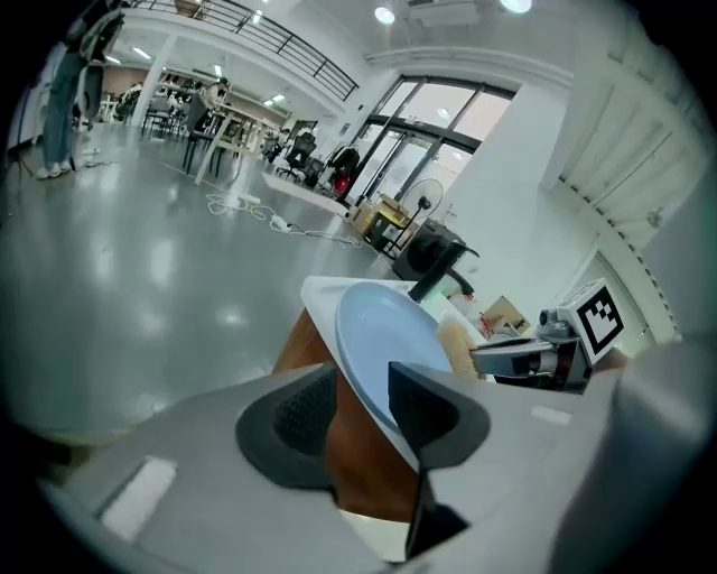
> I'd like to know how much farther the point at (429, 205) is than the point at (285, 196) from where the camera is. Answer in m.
0.50
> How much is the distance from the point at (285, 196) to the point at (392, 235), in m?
1.68
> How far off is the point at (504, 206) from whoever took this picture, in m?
1.92
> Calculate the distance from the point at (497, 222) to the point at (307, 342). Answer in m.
2.92
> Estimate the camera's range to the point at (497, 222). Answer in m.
2.01
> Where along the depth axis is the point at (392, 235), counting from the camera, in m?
2.59
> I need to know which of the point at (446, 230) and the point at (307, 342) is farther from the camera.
point at (446, 230)
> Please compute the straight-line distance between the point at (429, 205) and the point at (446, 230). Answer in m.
0.97
